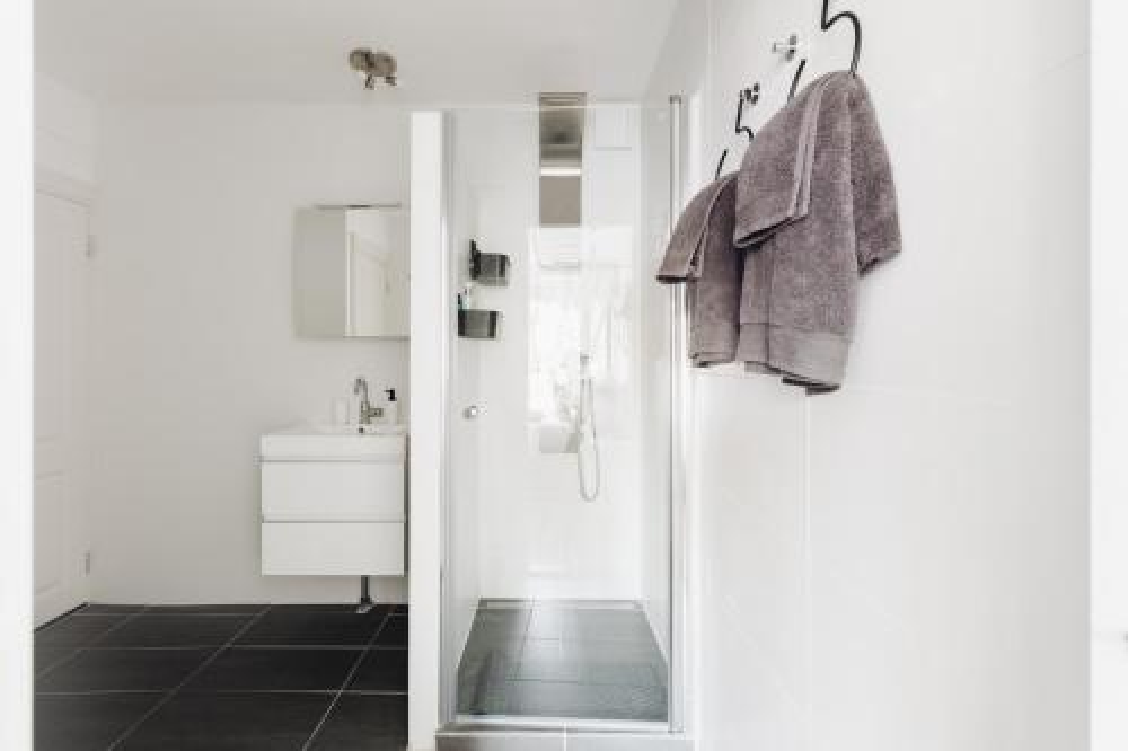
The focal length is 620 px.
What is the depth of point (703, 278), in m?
1.197
